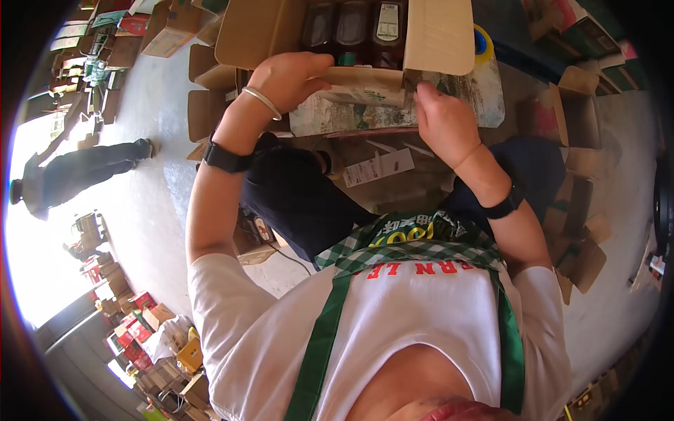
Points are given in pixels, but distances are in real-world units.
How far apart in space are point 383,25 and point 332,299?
38.1cm

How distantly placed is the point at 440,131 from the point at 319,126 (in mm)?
400

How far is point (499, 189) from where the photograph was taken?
21.4 cm

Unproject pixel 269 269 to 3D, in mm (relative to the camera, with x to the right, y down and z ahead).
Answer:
(-374, 324, 1043)

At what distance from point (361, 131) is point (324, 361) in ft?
1.67

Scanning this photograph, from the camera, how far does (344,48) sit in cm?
27.8

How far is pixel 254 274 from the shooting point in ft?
3.69

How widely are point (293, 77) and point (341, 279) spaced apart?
238mm

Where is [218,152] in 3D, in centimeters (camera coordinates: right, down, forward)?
(-13.7, -6.1, 20.9)

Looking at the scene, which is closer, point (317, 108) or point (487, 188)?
point (487, 188)

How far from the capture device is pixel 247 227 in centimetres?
70.9

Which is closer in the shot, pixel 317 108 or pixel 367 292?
pixel 367 292

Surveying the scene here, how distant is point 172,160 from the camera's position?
108.7 cm

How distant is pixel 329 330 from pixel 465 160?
237 mm

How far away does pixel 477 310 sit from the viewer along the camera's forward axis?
163mm

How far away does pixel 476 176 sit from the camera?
221 millimetres

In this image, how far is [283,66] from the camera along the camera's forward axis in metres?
0.20

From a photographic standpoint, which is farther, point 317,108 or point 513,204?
point 317,108

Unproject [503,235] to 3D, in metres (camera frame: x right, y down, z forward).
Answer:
(0.221, 0.039, 0.233)

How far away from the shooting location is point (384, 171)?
757 mm

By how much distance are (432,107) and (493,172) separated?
10.7 cm
